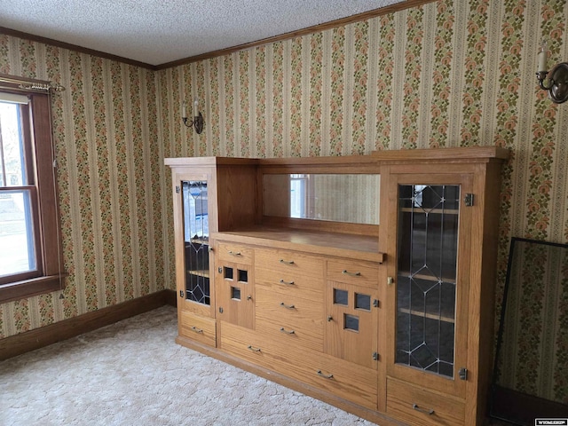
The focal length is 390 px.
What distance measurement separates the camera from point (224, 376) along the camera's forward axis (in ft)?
9.03

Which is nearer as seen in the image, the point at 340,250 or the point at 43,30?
the point at 340,250

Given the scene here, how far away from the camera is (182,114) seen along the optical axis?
382 cm

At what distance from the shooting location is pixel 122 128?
148 inches

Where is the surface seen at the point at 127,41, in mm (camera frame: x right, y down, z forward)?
(-1276, -1399, 3205)

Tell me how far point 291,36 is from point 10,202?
8.35 ft

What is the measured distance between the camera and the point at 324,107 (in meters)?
2.96

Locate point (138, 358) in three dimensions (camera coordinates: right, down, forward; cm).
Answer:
(-112, 112, 303)

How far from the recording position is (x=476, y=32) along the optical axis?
2.30 metres

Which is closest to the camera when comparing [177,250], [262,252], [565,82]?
[565,82]

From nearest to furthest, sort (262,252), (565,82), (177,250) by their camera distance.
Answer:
(565,82), (262,252), (177,250)

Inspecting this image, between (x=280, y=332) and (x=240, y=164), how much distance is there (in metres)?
1.30

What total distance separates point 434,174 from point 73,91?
303 centimetres

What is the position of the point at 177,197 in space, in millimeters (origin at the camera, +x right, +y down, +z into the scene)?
(-860, -125, 3162)

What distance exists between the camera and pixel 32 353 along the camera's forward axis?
313 centimetres

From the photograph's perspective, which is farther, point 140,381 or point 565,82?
point 140,381

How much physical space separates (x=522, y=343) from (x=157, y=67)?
12.7 ft

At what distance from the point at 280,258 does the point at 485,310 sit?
1.21 metres

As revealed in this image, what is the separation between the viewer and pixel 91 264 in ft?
11.8

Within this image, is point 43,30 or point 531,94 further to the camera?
point 43,30

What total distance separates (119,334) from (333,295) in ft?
7.07

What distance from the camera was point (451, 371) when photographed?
2.03 metres

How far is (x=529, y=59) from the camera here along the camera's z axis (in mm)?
2154
